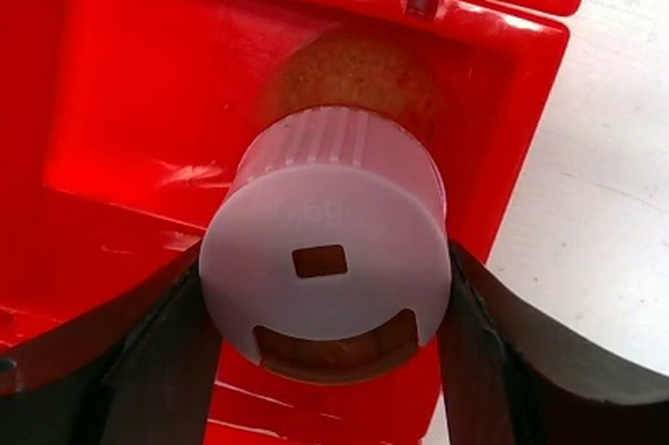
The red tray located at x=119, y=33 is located thirteen centimetres from the end effector's fingertips.
